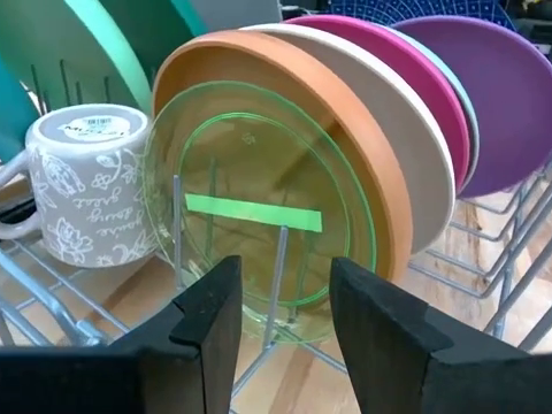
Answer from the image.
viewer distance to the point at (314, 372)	25 centimeters
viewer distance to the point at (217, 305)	7 centimeters
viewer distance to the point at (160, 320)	7 centimeters
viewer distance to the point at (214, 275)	9 centimeters
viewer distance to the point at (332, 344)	27 centimeters
